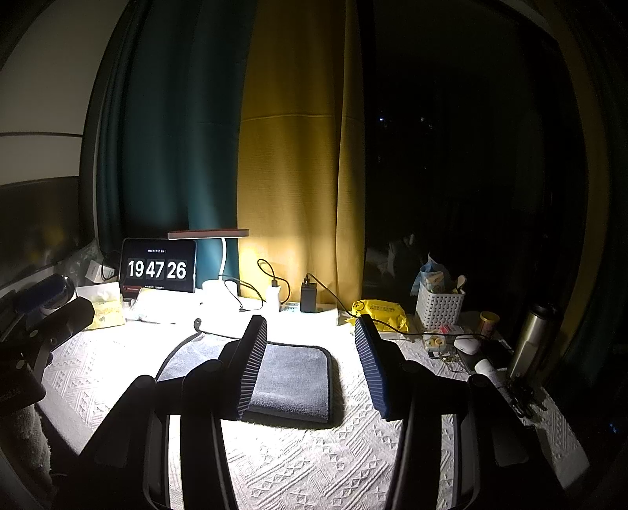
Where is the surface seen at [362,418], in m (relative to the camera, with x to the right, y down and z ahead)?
(0.078, 0.249, 0.305)

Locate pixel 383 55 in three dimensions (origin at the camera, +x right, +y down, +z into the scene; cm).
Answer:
(19.3, -53.7, 45.9)

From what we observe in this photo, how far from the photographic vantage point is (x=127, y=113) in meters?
0.503

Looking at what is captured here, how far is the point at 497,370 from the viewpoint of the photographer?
0.335 m

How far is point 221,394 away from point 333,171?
52.2 cm

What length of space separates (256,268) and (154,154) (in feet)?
1.547

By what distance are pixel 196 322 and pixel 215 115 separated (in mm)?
522

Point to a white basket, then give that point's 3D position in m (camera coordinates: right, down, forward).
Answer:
(440,310), at (0.304, 0.128, 0.503)

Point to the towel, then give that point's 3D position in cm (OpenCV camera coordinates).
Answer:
(293, 383), at (-3.1, 21.5, 37.0)

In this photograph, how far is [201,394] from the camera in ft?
0.200

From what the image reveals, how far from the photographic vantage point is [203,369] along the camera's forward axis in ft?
0.235

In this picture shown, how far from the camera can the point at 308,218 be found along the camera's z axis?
1.892 feet

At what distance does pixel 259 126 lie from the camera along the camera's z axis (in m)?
0.506

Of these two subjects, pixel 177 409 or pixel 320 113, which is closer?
pixel 177 409

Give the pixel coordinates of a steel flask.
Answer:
[532, 341]

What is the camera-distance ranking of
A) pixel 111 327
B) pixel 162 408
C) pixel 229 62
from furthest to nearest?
pixel 229 62 > pixel 111 327 > pixel 162 408

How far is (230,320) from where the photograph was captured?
22.11 inches

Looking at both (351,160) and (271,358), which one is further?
(351,160)

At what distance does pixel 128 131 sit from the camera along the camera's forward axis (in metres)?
0.528

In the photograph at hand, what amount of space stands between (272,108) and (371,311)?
52.3 centimetres
